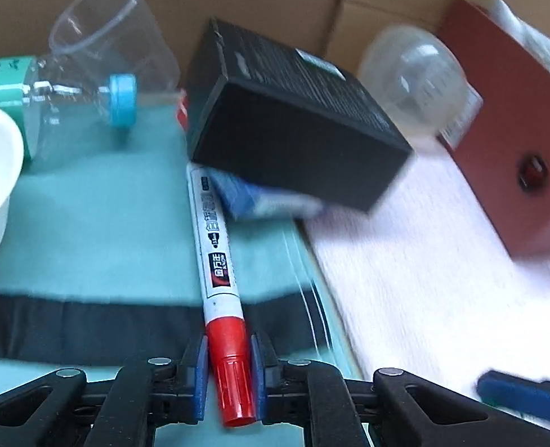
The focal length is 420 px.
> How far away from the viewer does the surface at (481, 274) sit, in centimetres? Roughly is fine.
25 centimetres.
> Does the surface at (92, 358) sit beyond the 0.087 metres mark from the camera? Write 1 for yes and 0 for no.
1
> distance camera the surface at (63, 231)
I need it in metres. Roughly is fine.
Close to 0.19 metres.
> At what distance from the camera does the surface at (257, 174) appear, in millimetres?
Somewhere near 192 millimetres.
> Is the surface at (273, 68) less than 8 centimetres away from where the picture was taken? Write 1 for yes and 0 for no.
0
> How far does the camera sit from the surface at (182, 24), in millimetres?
269 millimetres from the camera.
